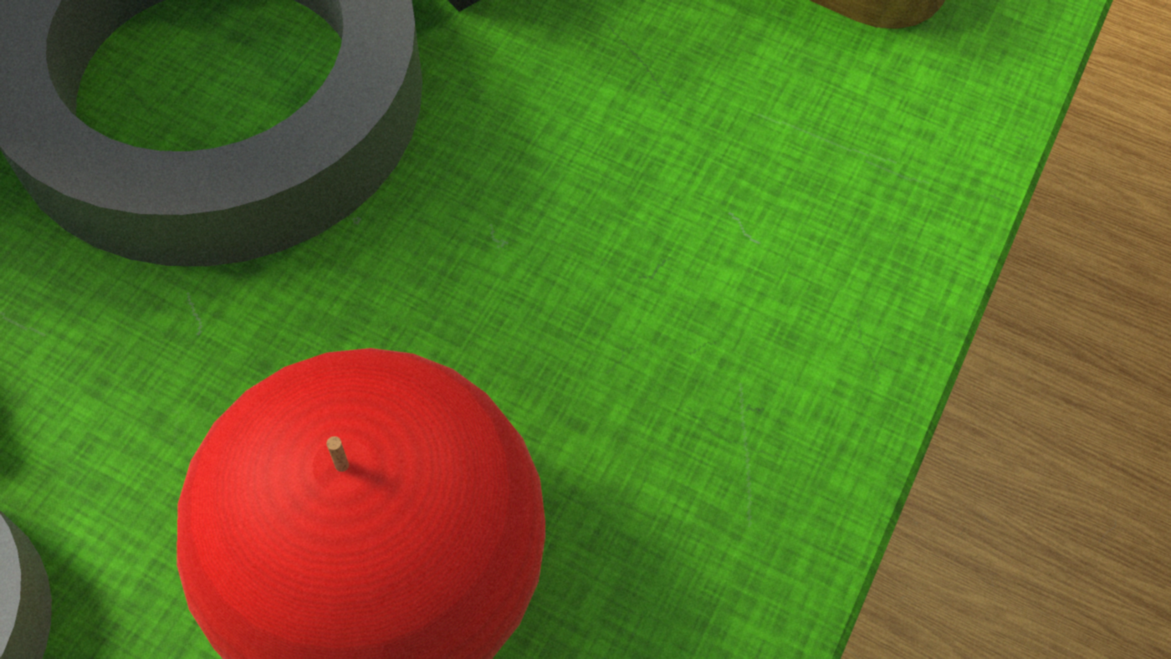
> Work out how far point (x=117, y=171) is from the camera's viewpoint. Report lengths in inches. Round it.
The camera is separated from point (x=117, y=171) by 12 inches.
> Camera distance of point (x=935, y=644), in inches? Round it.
Relative to the camera, point (x=935, y=644) sits at a depth of 40 inches.
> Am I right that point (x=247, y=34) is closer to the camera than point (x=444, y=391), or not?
No
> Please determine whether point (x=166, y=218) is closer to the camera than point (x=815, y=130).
Yes
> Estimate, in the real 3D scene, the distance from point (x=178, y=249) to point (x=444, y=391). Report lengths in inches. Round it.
Point (x=178, y=249) and point (x=444, y=391) sit about 4 inches from each other.
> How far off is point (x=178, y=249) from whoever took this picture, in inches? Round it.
In this image, the depth of point (x=178, y=249) is roughly 13 inches.
